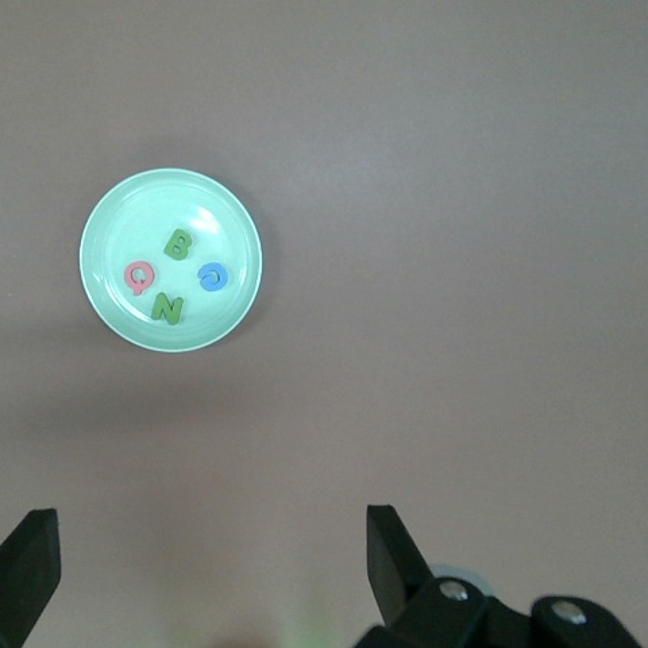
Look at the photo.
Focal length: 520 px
Operator: What lateral and vertical jog brings the TCP onto the line toward the small green letter at pixel x=165, y=309?
Options: left 78 millimeters, down 28 millimeters | right 78 millimeters, down 28 millimeters | right 78 millimeters, up 28 millimeters | left 78 millimeters, up 28 millimeters
Robot: left 78 millimeters, up 28 millimeters
Operator: Does the TCP fall short of the small green letter at pixel x=165, y=309 after 700 millimeters along its heading?
Options: Yes | No
Robot: No
